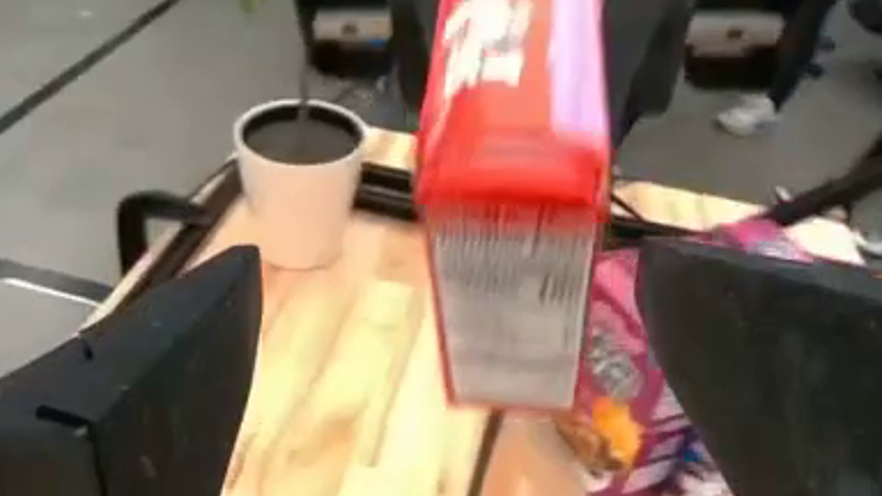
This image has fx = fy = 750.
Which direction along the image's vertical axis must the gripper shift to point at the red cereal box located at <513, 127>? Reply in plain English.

To point straight at the red cereal box located at <513, 127>, the robot's hand shifts in its camera picture up.

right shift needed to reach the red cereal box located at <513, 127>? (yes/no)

yes

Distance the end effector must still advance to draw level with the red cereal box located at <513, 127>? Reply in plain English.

Depth-wise, along the approach, the red cereal box located at <513, 127> lies in front of the fingers by 3.6 cm.

